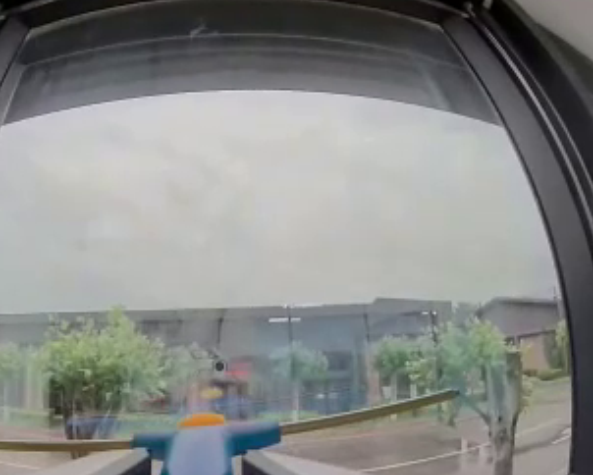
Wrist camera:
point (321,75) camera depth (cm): 46.8
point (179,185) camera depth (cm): 35.4
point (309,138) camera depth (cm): 41.6
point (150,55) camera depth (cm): 39.3
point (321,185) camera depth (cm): 40.4
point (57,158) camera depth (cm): 30.6
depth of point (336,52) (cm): 52.2
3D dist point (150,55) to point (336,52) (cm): 31.0
